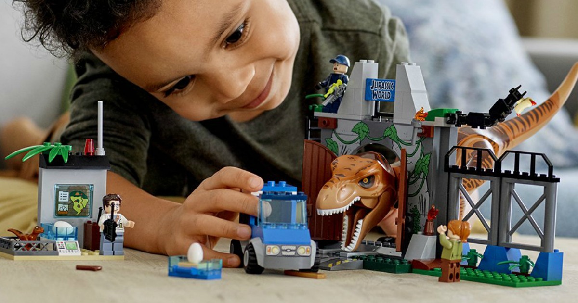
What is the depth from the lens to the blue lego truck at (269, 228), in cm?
88.2
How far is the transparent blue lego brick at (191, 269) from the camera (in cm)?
86.6
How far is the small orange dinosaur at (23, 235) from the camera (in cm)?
93.4
